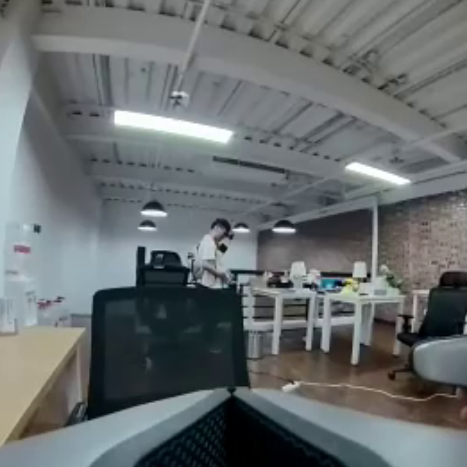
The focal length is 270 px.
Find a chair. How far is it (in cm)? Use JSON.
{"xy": [167, 349], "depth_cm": 80.3}
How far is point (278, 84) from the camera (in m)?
2.170
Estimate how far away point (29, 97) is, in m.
2.093
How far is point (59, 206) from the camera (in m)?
3.583
